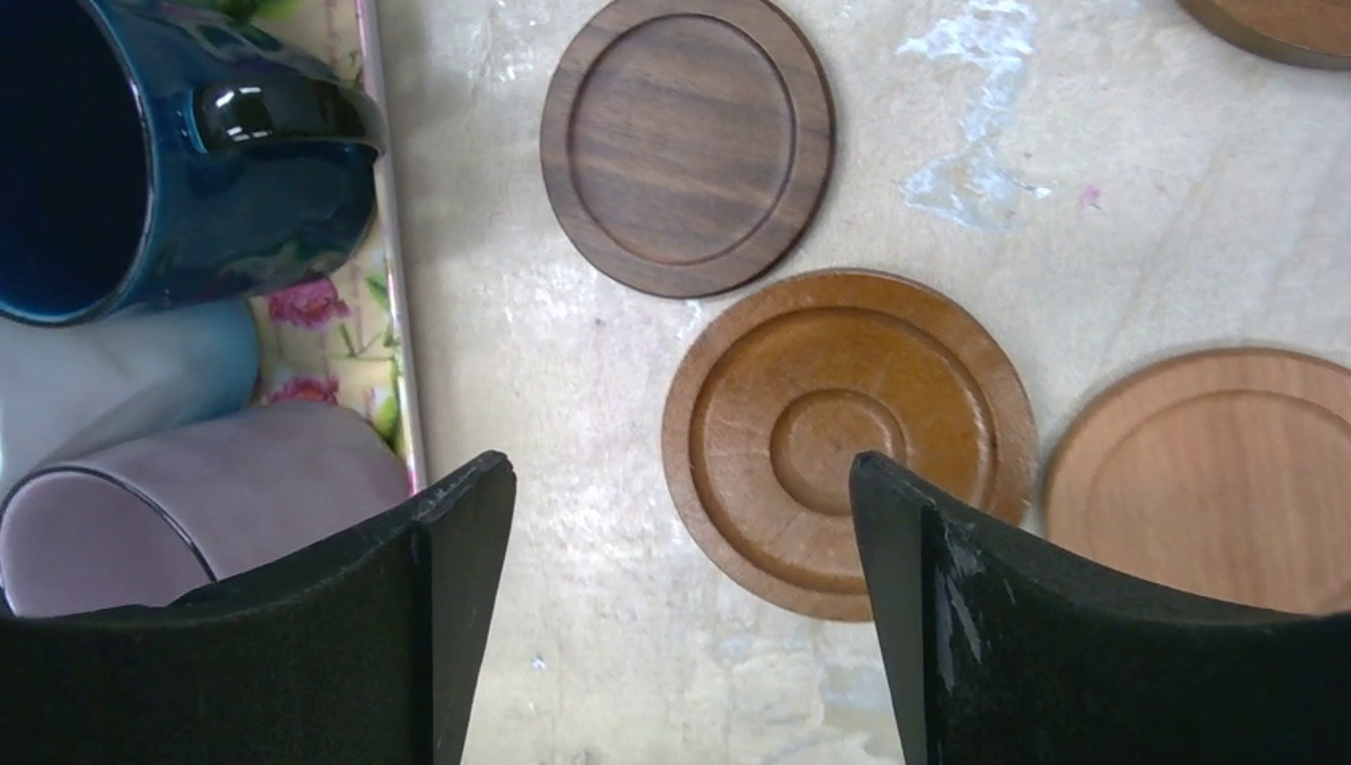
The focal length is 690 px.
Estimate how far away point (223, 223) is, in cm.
17.8
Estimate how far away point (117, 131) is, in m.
0.20
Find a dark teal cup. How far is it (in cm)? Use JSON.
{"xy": [190, 142], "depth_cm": 16.0}
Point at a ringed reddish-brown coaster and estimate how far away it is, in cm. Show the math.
Position in the image: (846, 365)
Opposite edges: (692, 533), (991, 338)
Apparent size = sqrt((991 - 692)^2 + (533 - 338)^2) = 357 px
True size ≈ 10.8 cm
Depth = focal length * true size / apparent size = 690 * 10.8 / 357 = 20.9 cm
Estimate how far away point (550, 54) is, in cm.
21.2
